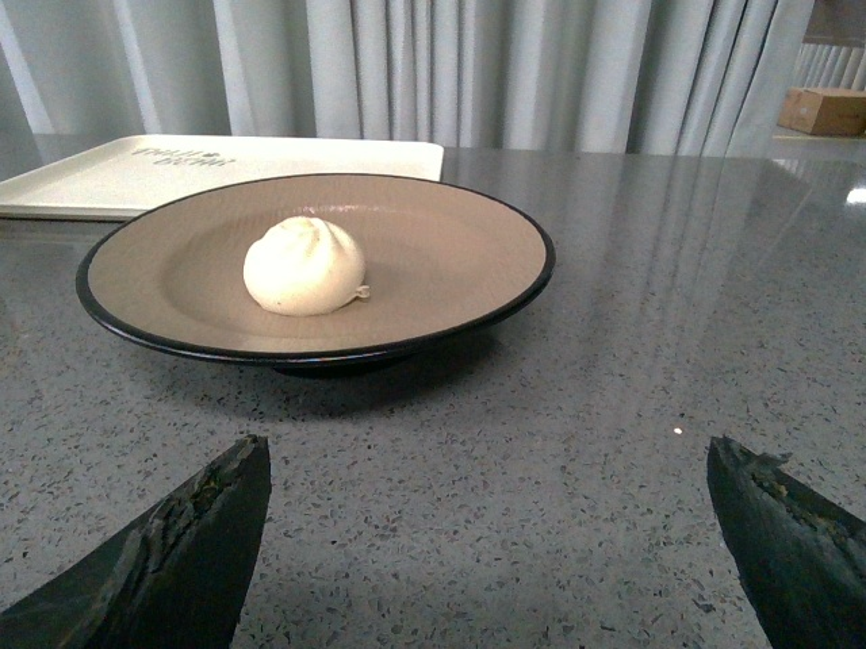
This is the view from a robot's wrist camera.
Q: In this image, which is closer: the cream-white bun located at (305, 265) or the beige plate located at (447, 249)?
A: It's the cream-white bun.
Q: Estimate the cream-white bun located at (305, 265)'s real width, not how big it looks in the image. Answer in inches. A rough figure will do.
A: 2in, roughly.
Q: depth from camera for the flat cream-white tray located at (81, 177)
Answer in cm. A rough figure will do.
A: Depth: 54cm.
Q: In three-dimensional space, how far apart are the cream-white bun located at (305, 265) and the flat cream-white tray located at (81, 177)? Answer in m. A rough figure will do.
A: Somewhere around 0.44m.
